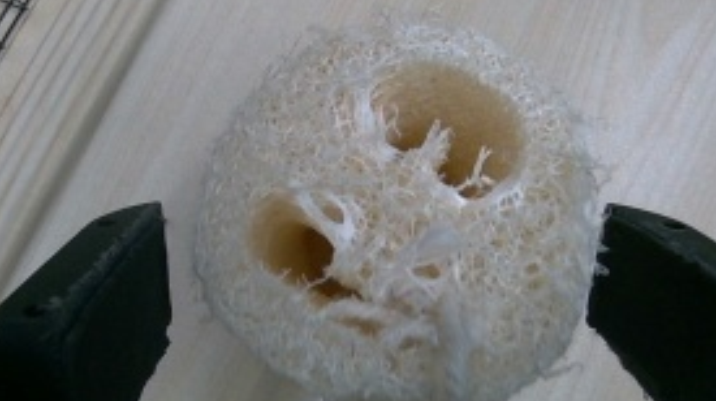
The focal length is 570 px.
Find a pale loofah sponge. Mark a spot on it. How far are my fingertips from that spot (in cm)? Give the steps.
Where the fingertips would meet: at (379, 238), depth ≈ 11.4 cm
Pale loofah sponge: at (397, 233), depth ≈ 8.2 cm
Ahead = object depth − fingertip depth = 8.2 − 11.4 = -3.2 cm
Right of the fingertips ≈ 0.0 cm
Down from the fingertips ≈ -0.3 cm
Distance = √(ahead² + right² + down²) = √((-3.2)² + 0.0² + (-0.3)²) = 3.2 cm
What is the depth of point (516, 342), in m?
0.076
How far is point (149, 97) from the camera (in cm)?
16.7
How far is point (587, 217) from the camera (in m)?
0.080
